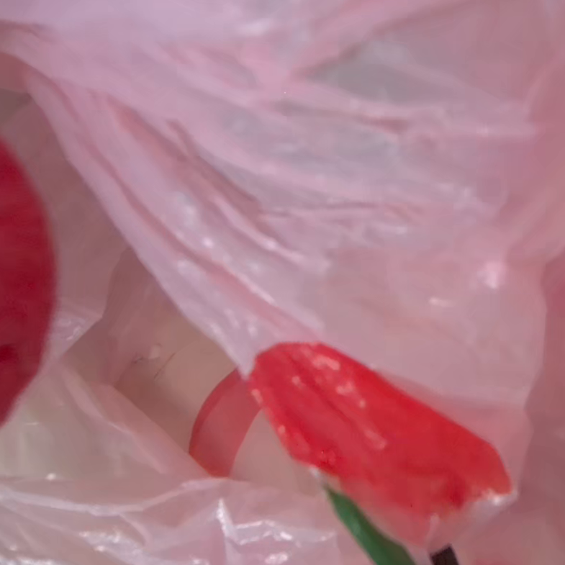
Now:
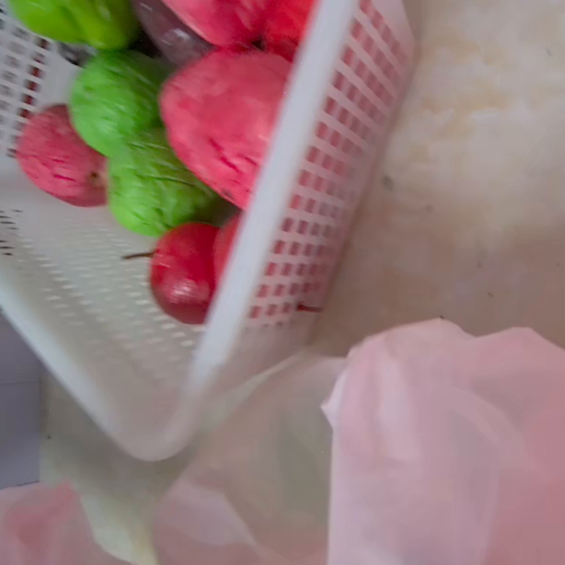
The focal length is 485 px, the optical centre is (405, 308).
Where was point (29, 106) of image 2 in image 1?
out of view
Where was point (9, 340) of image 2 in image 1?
out of view
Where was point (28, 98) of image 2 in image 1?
out of view
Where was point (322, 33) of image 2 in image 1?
out of view
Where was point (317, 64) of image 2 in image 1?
out of view
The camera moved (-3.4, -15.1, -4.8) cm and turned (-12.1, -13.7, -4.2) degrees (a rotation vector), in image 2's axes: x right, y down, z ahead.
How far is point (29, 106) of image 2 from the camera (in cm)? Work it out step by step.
Same point in image 1: out of view, so can't triangulate
Depth by eye ~ 38.2 cm
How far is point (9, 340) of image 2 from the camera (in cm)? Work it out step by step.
Same point in image 1: out of view, so can't triangulate
Depth by eye ~ 44.8 cm
